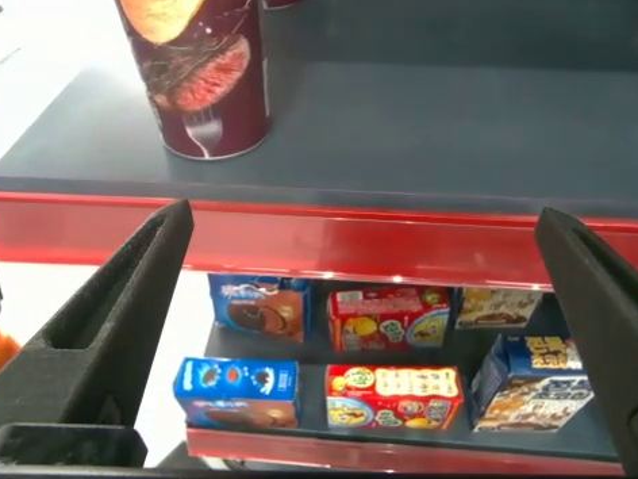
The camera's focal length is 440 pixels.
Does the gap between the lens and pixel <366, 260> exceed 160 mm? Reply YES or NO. YES
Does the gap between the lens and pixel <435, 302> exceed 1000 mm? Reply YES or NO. NO
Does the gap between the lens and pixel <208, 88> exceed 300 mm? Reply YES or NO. NO
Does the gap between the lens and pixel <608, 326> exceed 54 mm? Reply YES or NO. YES
